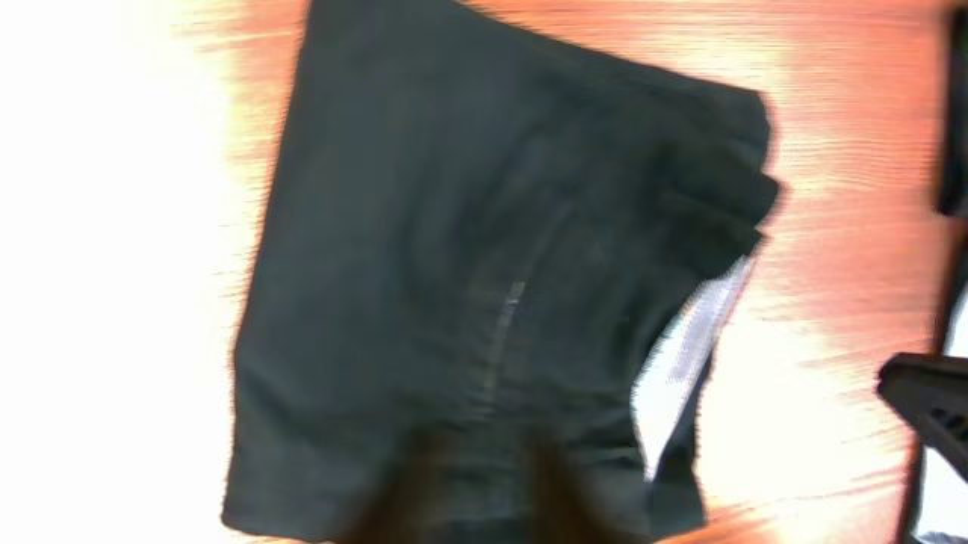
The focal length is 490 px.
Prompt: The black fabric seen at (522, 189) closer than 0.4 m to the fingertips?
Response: yes

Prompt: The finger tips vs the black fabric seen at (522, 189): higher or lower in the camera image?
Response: lower

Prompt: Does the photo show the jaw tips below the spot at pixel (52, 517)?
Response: no

